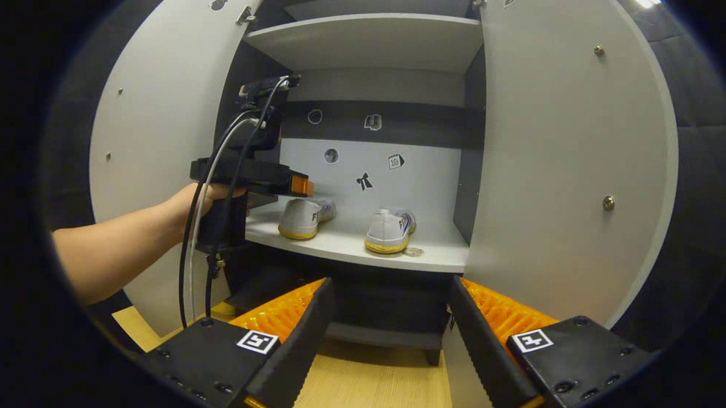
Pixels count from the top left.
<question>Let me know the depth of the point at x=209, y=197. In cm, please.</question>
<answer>around 23.1 cm</answer>
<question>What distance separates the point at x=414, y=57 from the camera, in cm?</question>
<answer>around 43.9 cm</answer>
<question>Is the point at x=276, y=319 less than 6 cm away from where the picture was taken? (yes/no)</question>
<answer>no</answer>
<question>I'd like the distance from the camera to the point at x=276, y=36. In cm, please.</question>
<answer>around 34.9 cm</answer>
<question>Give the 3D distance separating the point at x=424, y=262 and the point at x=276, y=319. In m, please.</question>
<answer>around 0.264 m</answer>
